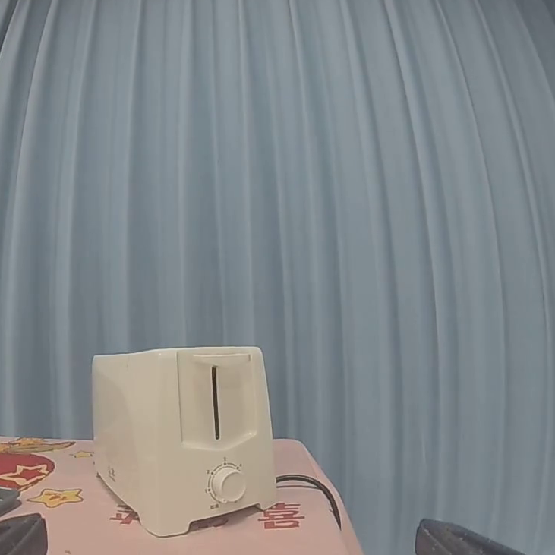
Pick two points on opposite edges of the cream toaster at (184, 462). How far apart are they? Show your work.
Real size ~ 15.5 cm
Edges: (176, 348), (189, 528)
Apparent size = sqrt((189 - 176)**2 + (528 - 348)**2) = 180 px
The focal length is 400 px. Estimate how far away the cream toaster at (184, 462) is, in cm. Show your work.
Distance = focal length * real size / apparent size = 400 * 15.5 / 180 = 34.4 cm
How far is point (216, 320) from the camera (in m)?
1.212
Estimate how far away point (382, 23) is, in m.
1.218
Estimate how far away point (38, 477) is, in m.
0.469
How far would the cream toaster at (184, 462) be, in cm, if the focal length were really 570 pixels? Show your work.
Distance = focal length * real size / apparent size = 570 * 15.5 / 180 = 49.1 cm
